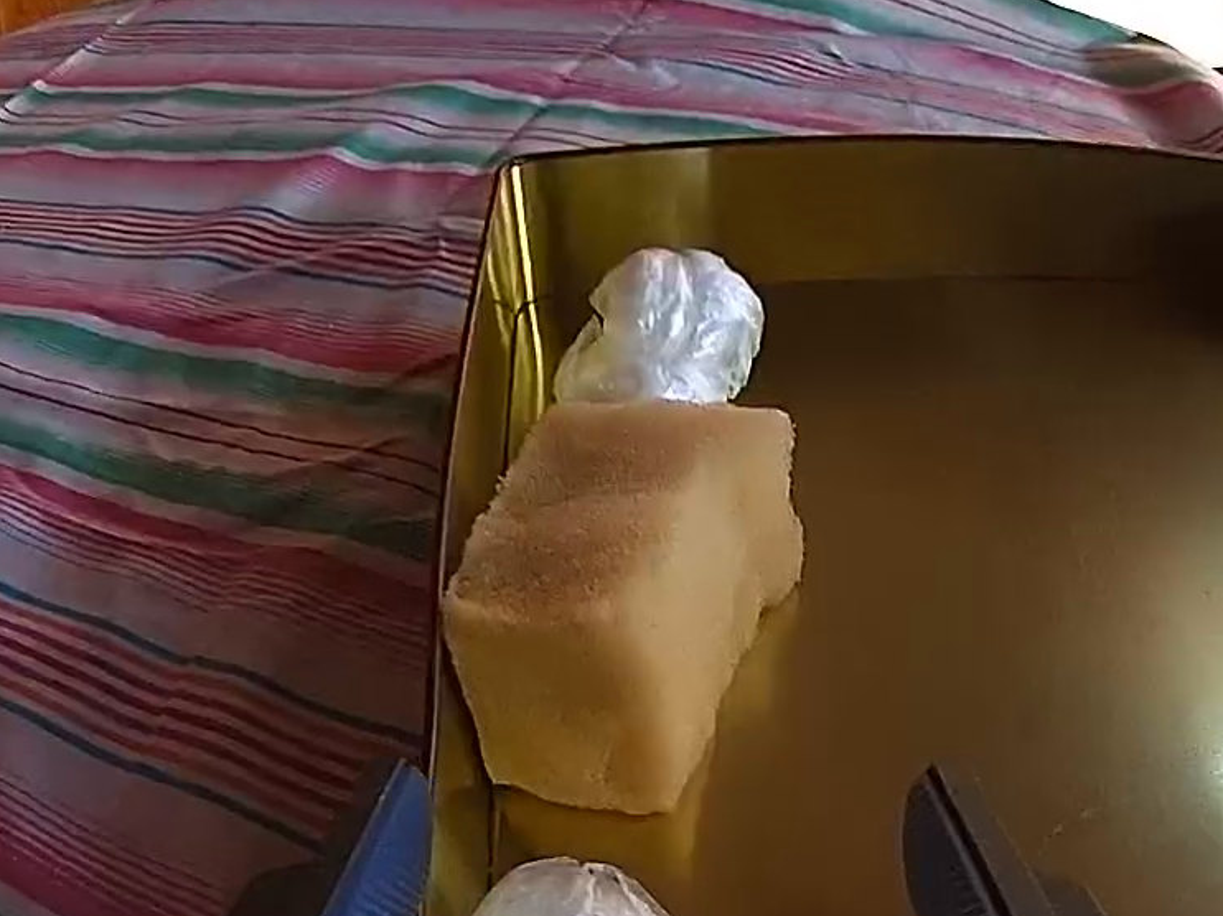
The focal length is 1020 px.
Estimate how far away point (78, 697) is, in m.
0.215
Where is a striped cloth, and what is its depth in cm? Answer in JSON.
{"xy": [14, 478], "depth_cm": 26.5}
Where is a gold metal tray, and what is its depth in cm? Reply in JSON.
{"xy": [1185, 537], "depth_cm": 24.6}
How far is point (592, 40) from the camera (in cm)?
44.0
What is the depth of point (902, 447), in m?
0.267
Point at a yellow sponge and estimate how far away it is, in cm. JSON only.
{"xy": [637, 537], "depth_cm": 17.7}
